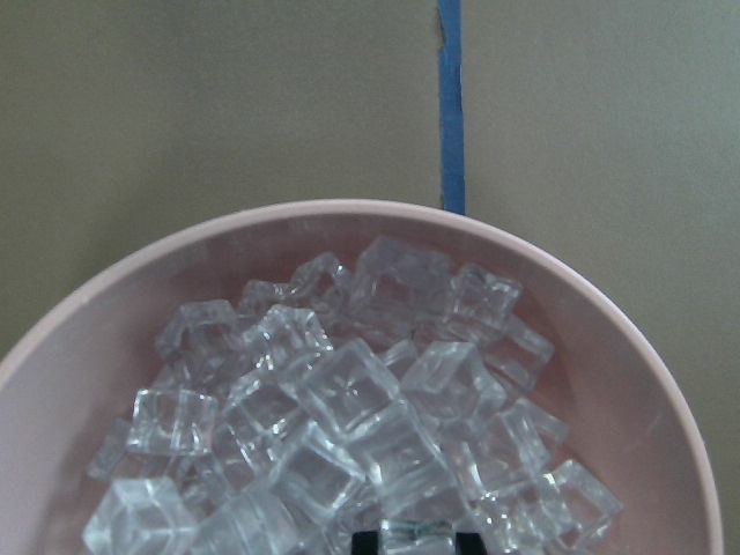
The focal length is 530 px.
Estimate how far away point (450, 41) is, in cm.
22.6
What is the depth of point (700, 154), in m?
0.242
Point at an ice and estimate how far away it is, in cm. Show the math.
Position in the image: (142, 517)
Edge pixels: (93, 516), (191, 516)
Span in the image = 191 - 93 = 98 px
Real span ≈ 2.8 cm
Distance from the camera = focal length * real span / span in the image = 530 * 2.8 / 98 = 15.1 cm
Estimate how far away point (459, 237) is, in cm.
13.7
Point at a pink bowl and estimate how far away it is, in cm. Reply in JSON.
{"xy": [73, 375], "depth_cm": 14.4}
